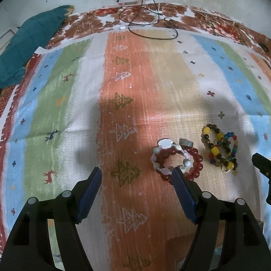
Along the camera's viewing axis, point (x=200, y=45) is 12.6 inches out.
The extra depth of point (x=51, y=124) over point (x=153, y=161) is 1.5 inches.
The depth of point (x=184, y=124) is 8.2 inches.
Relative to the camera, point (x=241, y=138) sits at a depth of 7.5 inches.
